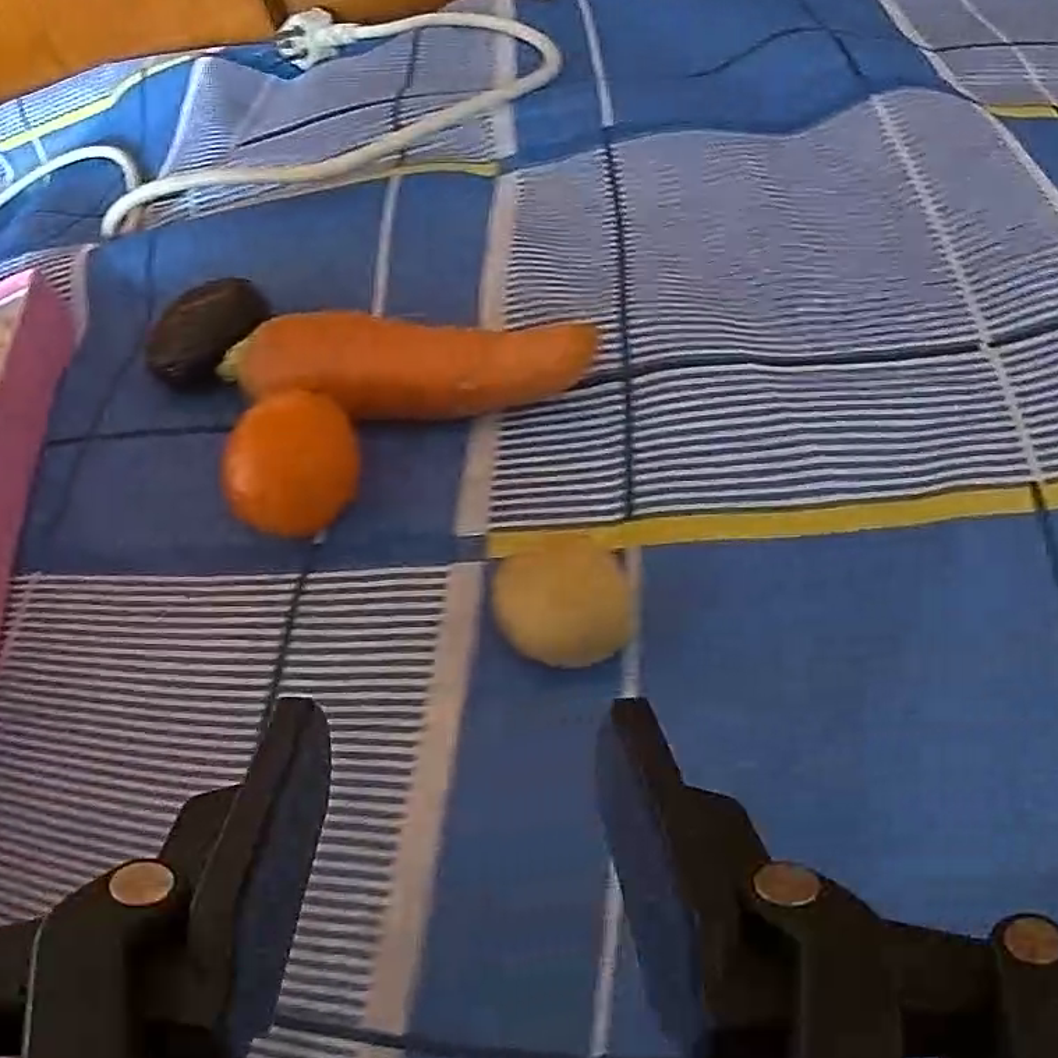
how wide would u say the carrot is -> 2.5 centimetres
Which is the more faraway one, the carrot or the dark round fruit near (219,314)? -> The dark round fruit
